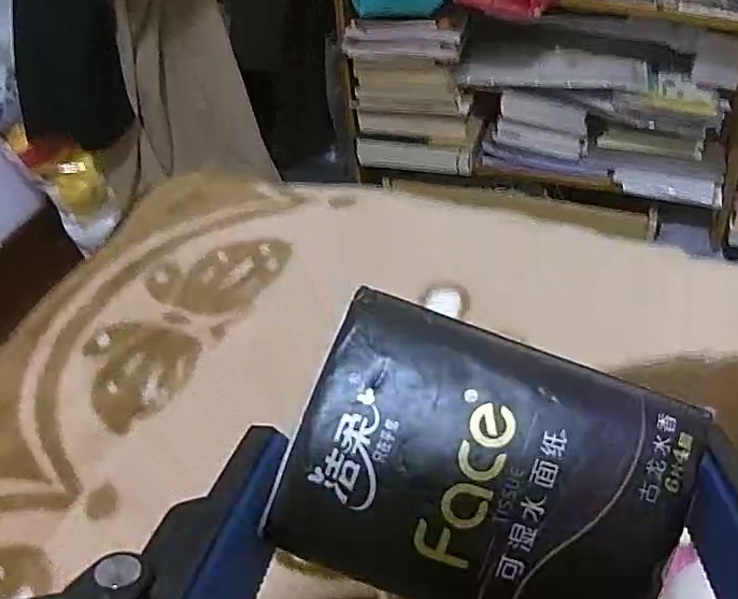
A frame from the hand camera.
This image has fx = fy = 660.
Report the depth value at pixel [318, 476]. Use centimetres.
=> 10.1 centimetres.
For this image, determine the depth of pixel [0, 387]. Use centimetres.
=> 43.4 centimetres.
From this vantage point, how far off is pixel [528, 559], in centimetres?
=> 9.5 centimetres.
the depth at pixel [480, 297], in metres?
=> 0.444 metres.
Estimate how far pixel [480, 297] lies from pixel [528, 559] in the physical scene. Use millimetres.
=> 355 millimetres.
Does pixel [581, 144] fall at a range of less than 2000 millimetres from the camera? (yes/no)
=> Yes.
